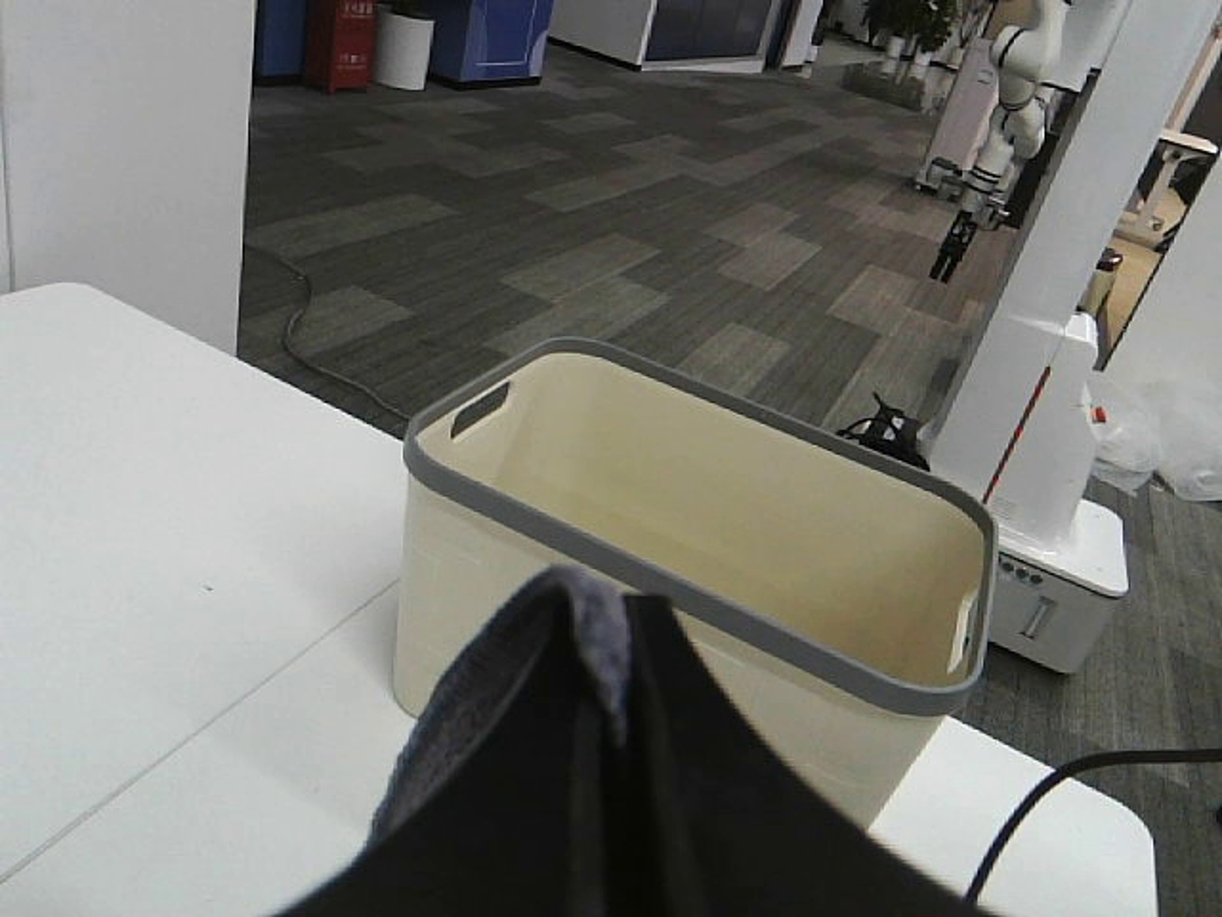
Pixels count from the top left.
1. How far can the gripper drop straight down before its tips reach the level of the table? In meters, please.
0.415
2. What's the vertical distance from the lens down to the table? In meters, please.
0.496
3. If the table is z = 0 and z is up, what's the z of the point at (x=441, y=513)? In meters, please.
0.175
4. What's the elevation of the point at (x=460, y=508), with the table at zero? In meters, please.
0.184
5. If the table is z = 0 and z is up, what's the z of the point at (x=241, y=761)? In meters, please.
0.000
